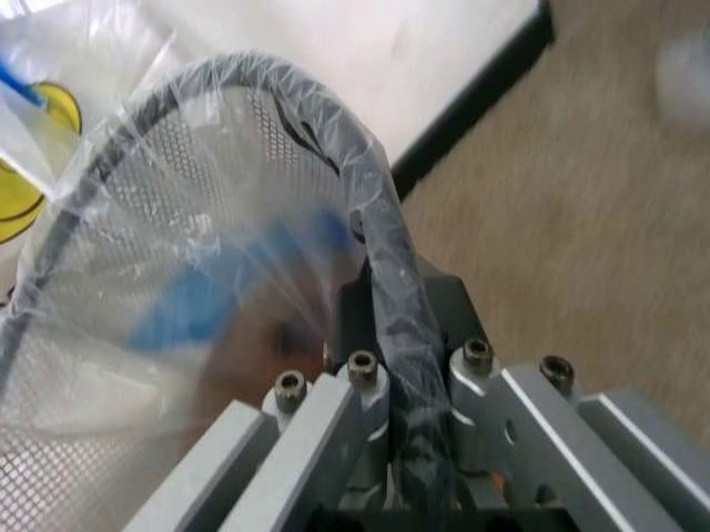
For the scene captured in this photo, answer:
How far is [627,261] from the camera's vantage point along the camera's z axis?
0.35 metres

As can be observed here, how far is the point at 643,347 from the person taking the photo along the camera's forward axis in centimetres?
32.1

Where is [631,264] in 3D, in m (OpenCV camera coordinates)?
(0.279, -0.005, 0.351)

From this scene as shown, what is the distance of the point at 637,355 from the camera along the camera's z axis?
1.055 feet

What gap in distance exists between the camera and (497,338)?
0.40m

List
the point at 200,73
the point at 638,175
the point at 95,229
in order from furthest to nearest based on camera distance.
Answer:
the point at 638,175, the point at 95,229, the point at 200,73

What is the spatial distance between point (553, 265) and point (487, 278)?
71 millimetres

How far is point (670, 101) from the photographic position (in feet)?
1.18

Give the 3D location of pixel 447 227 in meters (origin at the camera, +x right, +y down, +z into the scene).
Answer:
(0.133, -0.045, 0.492)

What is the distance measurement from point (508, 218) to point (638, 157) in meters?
0.14

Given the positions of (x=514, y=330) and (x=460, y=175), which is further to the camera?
(x=460, y=175)

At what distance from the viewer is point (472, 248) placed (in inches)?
18.07

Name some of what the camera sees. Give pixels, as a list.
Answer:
- garbage bag (211, 287)

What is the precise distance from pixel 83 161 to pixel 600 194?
1.518 ft

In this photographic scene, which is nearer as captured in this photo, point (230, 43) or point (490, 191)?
point (230, 43)

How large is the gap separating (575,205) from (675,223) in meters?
0.09

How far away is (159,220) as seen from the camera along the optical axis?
17.5 cm

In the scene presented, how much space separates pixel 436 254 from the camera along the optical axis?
19.19 inches
